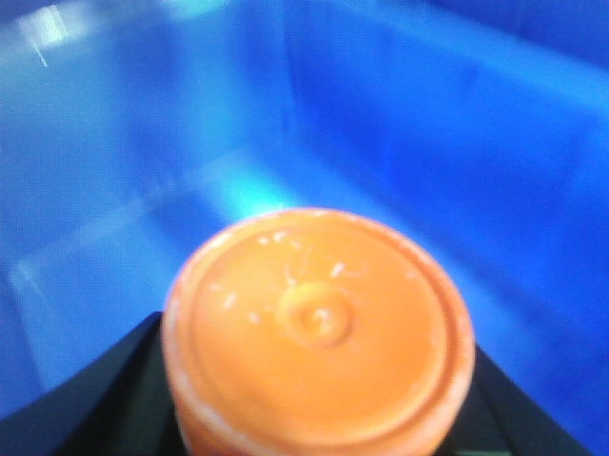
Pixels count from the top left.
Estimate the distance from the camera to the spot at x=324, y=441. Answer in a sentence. From the viewpoint of this photo, the spot at x=324, y=441 is 6.2 cm away.
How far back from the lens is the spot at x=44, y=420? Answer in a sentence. The camera sees the spot at x=44, y=420 at a depth of 6.5 cm.
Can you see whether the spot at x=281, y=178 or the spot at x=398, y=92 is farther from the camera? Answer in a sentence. Of the spot at x=281, y=178 and the spot at x=398, y=92, the camera is farther from the spot at x=281, y=178.
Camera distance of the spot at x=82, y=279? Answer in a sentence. From where the picture was taken, the spot at x=82, y=279 is about 35.8 cm away.
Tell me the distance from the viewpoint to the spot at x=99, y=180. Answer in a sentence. Looking through the camera, the spot at x=99, y=180 is about 37.0 cm away.
